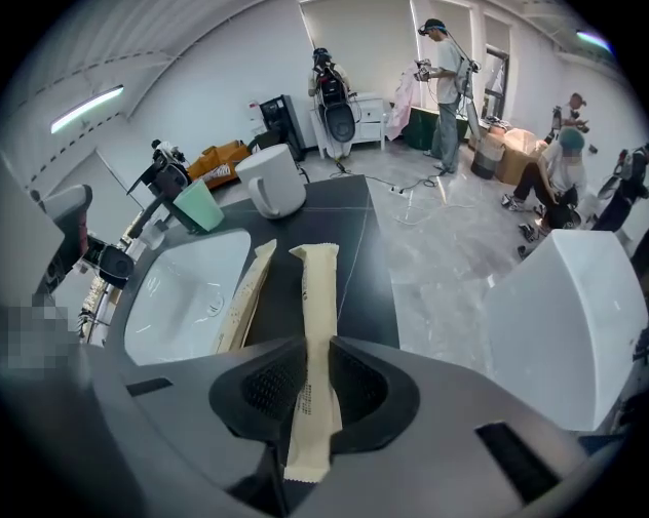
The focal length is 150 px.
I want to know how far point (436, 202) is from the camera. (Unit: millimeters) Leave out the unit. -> 1169
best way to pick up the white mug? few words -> grip the handle, keep it upright
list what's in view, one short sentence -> A white sink, a white mug, a green cup and two long beige packets at a dark counter, with people and equipment in the room behind.
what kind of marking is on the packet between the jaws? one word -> text
